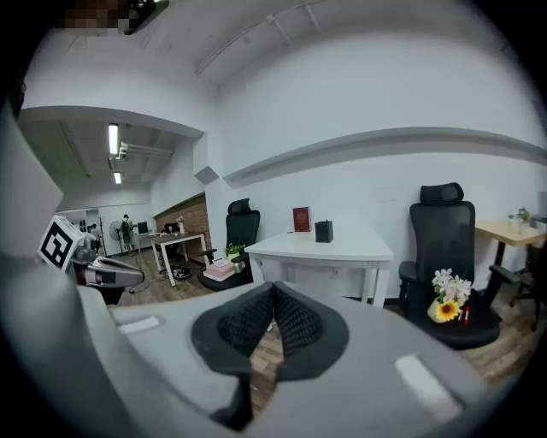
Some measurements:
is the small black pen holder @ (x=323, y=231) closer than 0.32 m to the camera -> No
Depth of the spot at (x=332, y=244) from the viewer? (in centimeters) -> ~67.0 cm
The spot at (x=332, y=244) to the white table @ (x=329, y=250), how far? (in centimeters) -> ~10.3 cm
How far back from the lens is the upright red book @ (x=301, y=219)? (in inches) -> ~45.2 in
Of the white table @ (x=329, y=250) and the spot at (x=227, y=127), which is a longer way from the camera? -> The spot at (x=227, y=127)
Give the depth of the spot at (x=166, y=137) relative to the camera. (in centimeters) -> ~255.5 cm
